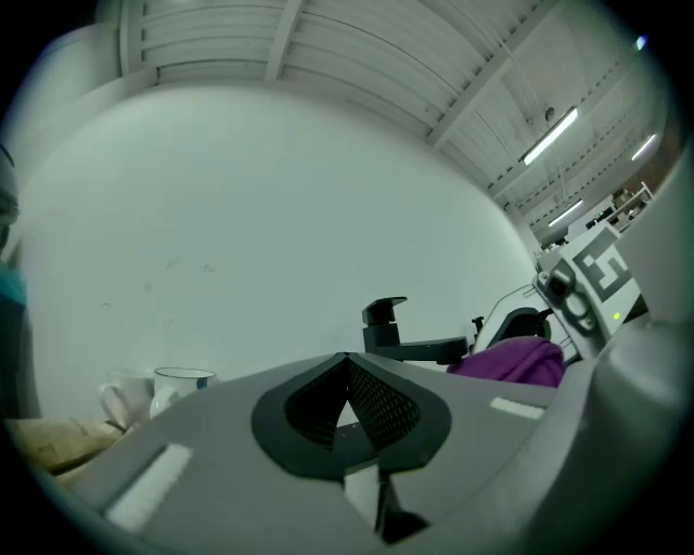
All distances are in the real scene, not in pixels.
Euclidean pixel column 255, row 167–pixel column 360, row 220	319 mm
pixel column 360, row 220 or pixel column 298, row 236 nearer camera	pixel column 298, row 236
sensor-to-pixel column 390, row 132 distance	1098 mm
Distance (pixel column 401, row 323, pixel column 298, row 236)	283 mm
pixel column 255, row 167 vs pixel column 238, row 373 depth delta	167 mm
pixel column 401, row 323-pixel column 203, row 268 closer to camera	pixel column 203, row 268
